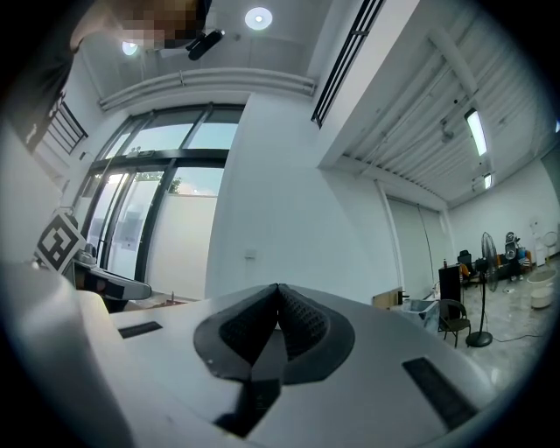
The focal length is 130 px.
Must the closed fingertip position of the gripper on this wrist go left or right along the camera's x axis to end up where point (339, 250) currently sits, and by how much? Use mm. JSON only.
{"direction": "right", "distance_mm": 658}

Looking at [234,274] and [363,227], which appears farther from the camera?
[363,227]

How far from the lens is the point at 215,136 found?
1.941 m

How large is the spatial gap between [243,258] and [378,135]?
2207 mm

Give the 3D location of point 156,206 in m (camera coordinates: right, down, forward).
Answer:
(-1.578, -0.188, 1.336)

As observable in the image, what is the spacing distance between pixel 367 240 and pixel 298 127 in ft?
6.616

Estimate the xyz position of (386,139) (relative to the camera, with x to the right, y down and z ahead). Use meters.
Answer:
(1.446, -1.096, 1.326)

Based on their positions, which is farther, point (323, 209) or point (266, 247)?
point (323, 209)

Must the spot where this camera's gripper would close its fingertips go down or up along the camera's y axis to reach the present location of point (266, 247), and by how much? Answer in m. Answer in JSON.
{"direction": "down", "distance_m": 0.189}

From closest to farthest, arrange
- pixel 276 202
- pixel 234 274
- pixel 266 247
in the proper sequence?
pixel 234 274 → pixel 266 247 → pixel 276 202

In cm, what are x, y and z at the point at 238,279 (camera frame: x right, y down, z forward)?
(-34.5, 50.2, 104.7)

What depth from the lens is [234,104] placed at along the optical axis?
237.0 cm

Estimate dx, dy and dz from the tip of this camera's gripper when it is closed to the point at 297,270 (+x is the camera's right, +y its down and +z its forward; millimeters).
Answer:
(181, 409, 1062)

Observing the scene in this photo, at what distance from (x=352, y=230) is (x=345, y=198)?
432 mm

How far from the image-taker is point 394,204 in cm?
209.0

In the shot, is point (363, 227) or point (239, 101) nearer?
point (363, 227)

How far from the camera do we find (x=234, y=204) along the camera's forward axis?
126.8 cm

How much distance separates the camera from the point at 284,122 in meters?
1.909

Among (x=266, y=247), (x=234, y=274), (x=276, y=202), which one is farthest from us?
(x=276, y=202)

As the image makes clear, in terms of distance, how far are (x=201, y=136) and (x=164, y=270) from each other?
7.159 ft

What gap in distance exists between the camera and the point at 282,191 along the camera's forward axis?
142.5 cm

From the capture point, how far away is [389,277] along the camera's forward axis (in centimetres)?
134.7

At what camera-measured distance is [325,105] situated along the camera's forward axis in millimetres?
1658

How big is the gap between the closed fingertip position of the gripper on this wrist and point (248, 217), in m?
1.181

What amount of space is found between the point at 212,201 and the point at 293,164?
1.129m

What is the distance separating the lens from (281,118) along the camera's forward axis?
1.944 m

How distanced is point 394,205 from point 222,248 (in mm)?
2946
